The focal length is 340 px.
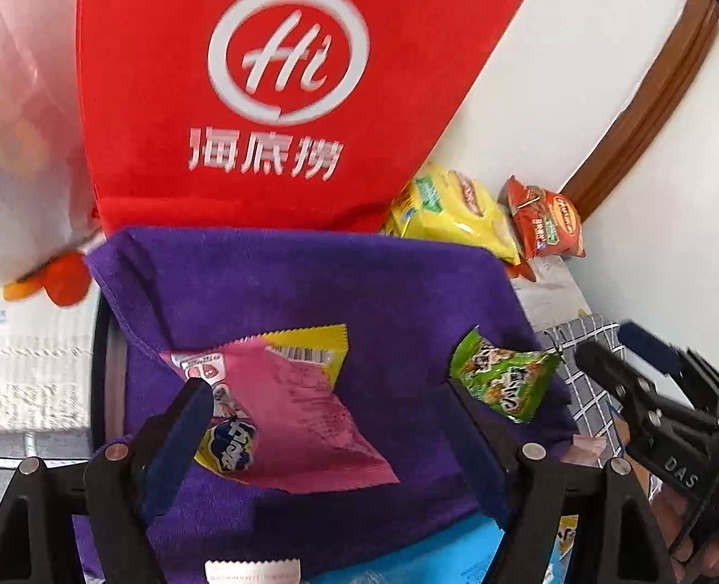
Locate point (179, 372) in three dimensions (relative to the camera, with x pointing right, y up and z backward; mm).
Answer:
(-89, -41, -149)

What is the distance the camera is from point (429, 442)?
213mm

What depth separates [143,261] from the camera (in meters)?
0.18

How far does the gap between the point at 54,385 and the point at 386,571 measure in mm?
210

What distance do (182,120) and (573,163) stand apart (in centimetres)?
60.4

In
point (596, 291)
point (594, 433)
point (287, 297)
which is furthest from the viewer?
point (596, 291)

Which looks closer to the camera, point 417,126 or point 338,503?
point 338,503

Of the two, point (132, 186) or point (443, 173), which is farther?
point (443, 173)

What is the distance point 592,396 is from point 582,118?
403 millimetres

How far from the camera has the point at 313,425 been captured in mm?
137

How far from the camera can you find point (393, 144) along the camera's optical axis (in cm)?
20.8

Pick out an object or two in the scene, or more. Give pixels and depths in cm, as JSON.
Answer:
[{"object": "pink snack packet", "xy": [276, 417], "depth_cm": 13.1}, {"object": "purple cloth", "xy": [309, 291], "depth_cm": 24.3}]

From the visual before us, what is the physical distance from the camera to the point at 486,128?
367 mm

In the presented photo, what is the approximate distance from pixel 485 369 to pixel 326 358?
0.403ft

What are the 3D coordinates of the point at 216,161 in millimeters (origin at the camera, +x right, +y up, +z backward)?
(-85, 80, -180)

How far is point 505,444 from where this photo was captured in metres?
0.07

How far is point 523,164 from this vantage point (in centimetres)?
44.7

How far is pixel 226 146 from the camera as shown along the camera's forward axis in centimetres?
17.4
